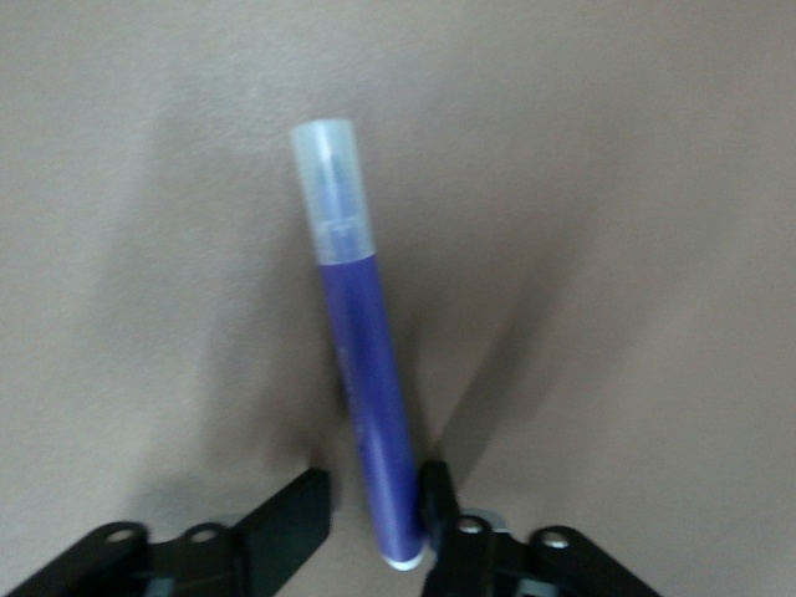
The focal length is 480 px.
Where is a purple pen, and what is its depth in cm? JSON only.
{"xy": [361, 361], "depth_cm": 13.3}
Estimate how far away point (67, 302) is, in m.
0.129
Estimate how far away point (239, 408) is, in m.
0.142
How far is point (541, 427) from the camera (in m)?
0.157
